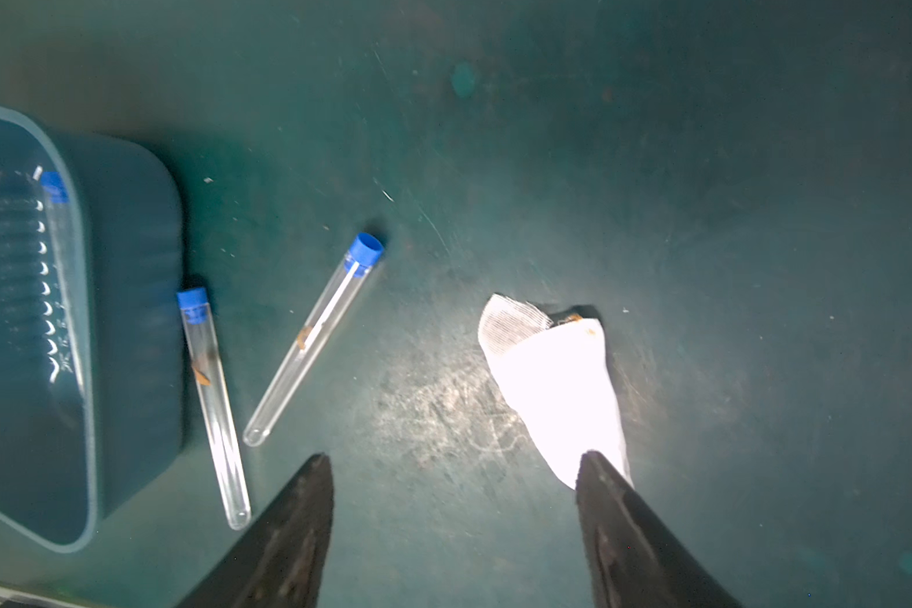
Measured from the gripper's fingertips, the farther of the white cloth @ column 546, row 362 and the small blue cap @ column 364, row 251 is the small blue cap.
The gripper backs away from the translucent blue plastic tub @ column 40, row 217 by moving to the right.
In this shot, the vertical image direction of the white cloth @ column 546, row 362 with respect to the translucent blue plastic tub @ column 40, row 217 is down.
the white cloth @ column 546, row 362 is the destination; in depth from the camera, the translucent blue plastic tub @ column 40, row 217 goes closer
